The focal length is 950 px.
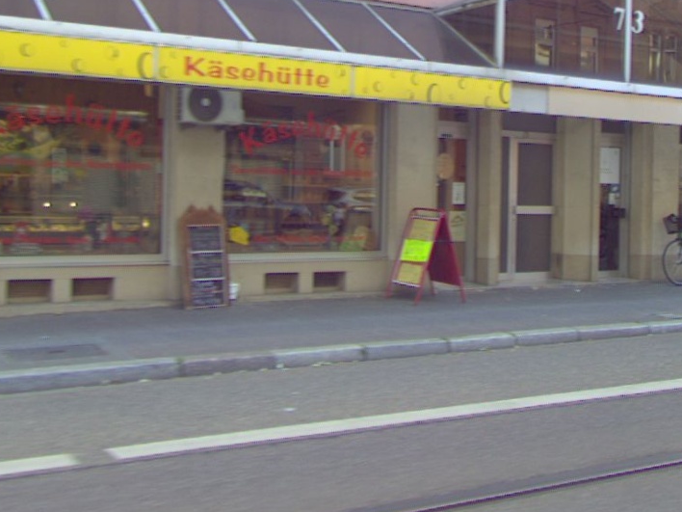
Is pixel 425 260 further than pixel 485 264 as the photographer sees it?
No

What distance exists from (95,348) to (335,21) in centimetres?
504

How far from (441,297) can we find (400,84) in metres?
2.76

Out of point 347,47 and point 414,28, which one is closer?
point 347,47

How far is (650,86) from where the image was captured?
12.8 meters

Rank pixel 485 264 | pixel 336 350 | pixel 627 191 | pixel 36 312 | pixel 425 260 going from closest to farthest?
1. pixel 336 350
2. pixel 36 312
3. pixel 425 260
4. pixel 485 264
5. pixel 627 191

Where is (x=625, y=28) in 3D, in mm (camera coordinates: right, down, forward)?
(3876, -2981, 12810)

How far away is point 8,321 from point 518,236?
8345 mm

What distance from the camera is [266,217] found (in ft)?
46.8

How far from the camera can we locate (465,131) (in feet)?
45.1

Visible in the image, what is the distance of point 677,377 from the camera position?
25.5 feet

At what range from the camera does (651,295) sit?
12.8 metres

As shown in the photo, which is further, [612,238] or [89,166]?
[612,238]

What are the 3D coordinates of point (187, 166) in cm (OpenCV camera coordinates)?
(-181, -101, 1108)

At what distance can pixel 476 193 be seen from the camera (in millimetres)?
13706

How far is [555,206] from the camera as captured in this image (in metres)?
14.8

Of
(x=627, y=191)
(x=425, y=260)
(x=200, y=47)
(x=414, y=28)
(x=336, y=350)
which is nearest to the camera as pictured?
(x=336, y=350)

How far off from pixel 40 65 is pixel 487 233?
23.3 feet

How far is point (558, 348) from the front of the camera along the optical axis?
29.7 feet

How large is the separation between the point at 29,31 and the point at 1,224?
15.2 feet

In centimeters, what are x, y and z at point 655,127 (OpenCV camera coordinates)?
(503, -197, 1513)

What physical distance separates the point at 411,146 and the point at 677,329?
13.6 feet

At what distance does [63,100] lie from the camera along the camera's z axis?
1051 centimetres
